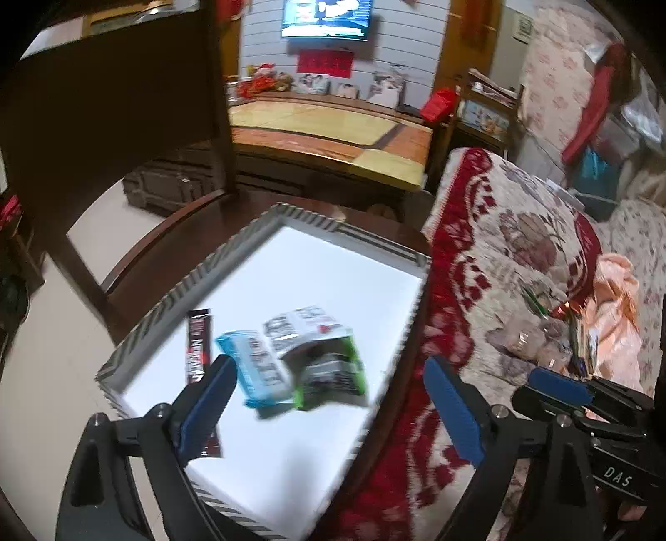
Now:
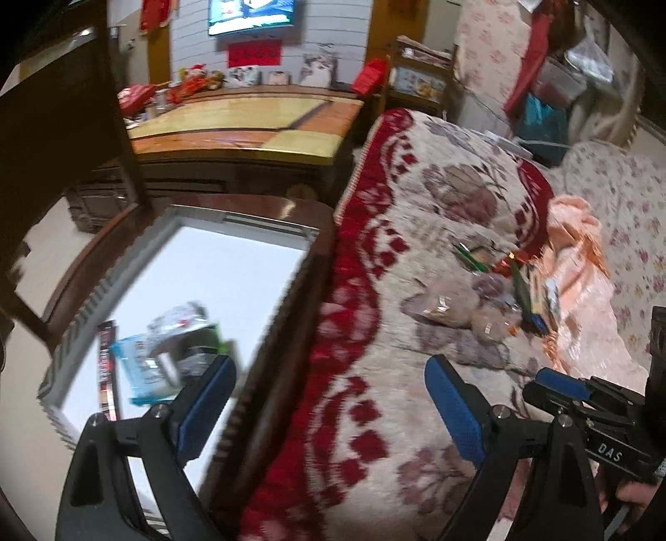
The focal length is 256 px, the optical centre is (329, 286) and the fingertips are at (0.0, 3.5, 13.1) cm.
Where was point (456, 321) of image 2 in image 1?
[528, 355]
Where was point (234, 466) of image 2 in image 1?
[356, 469]
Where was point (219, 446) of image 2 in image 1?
[354, 451]
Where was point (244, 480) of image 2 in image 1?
[359, 482]
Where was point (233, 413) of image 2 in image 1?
[371, 420]
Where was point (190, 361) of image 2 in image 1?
[322, 367]
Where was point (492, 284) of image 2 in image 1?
[555, 327]
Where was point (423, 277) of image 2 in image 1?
[501, 314]
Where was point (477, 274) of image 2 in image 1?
[545, 317]
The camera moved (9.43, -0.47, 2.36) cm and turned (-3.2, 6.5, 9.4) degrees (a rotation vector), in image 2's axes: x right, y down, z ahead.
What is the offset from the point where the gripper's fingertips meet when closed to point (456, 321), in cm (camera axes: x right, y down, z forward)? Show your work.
Same point in image 1: (528, 355)
Lens distortion: too large to triangulate
Depth ≈ 24.6 cm
Right of the camera ≈ 13.4 cm
Down from the camera ≈ 3.7 cm
Offset = (right, down, depth) − fingertips = (13.4, 3.7, 24.6) − (0.0, 3.5, 13.1) = (13.4, 0.2, 11.5) cm
Between the fingers? no
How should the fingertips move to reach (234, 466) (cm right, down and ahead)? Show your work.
Same point in image 1: (356, 469)
Lens distortion: too large to triangulate
Depth ≈ 15.4 cm
Right of the camera ≈ -7.5 cm
Down from the camera ≈ 14.1 cm
Offset = (right, down, depth) − fingertips = (-7.5, 14.1, 15.4) − (0.0, 3.5, 13.1) = (-7.5, 10.6, 2.3) cm
Between the fingers? no
